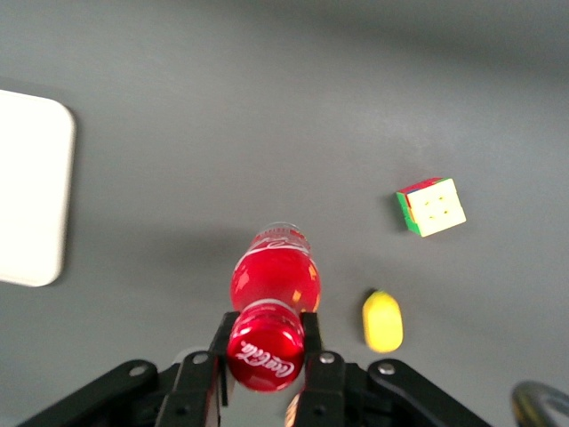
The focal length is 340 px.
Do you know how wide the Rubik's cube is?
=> approximately 6.1 cm
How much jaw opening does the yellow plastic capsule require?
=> approximately 4.3 cm
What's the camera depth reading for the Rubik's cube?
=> approximately 37.7 cm
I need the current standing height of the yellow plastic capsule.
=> approximately 4.8 cm
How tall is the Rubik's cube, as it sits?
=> approximately 4.1 cm
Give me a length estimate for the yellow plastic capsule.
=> approximately 7.0 cm
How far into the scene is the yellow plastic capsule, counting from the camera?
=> approximately 39.1 cm
